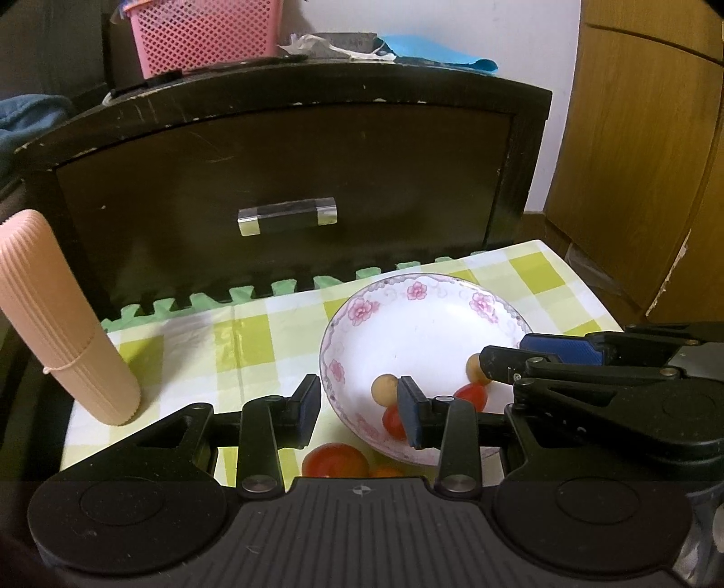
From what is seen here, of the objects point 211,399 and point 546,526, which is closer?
point 546,526

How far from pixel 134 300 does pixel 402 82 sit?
1.170 ft

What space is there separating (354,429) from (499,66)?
0.800 metres

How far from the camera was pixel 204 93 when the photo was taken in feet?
0.685

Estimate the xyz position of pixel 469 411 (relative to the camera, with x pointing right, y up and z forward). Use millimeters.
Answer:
(33, -32, 95)

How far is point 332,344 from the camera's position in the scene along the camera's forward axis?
27.1 centimetres

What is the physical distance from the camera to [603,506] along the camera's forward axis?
4.4 cm

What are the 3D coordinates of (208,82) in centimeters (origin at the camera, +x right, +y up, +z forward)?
(-12.0, 17.6, 20.3)

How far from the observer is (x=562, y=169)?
0.764 meters

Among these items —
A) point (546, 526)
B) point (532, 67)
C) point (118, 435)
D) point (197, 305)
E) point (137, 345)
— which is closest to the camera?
point (546, 526)

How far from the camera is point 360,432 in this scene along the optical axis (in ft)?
0.709

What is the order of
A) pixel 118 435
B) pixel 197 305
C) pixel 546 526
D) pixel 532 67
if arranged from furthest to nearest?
pixel 532 67 → pixel 197 305 → pixel 118 435 → pixel 546 526

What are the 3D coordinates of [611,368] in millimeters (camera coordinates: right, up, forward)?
(90, -23, 96)

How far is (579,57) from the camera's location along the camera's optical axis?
1.812 ft

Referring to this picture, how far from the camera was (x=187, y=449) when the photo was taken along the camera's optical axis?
0.070 meters

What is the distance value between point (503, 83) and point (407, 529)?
13.69 inches

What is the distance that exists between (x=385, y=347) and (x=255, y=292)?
15.6cm

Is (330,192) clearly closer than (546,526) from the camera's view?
No

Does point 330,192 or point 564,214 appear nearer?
point 330,192

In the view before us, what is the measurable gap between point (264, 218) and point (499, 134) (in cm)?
24.8

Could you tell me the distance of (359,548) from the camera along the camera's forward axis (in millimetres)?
45

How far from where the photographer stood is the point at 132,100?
0.190 meters

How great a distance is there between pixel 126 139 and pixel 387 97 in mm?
229
